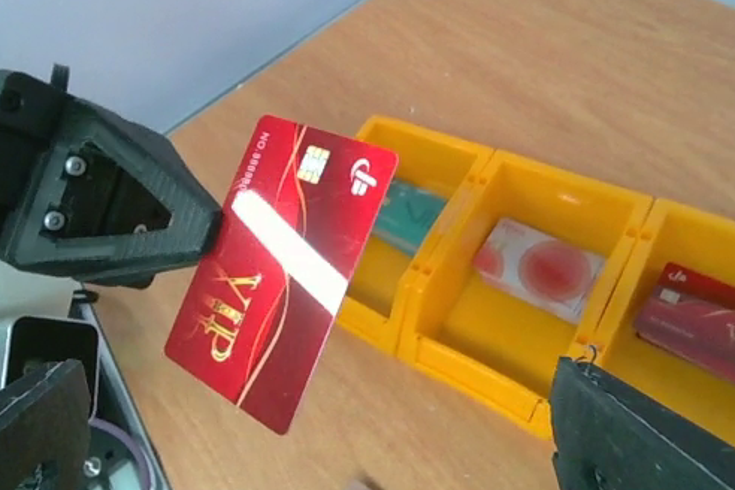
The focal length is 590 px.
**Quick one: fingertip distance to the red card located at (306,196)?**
Around 8.7 centimetres, I'd say.

